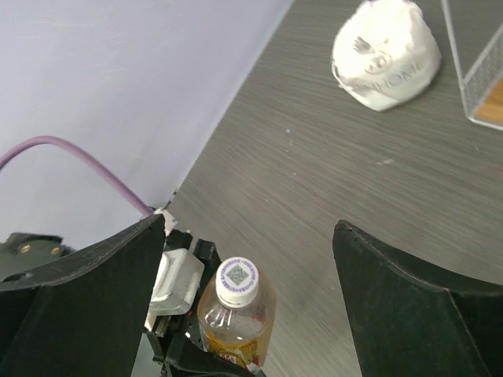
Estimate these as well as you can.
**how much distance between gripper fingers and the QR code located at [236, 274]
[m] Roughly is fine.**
0.08 m away.

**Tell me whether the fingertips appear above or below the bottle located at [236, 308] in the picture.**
In the picture, the fingertips are above the bottle located at [236, 308].

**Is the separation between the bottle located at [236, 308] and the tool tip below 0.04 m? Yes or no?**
No

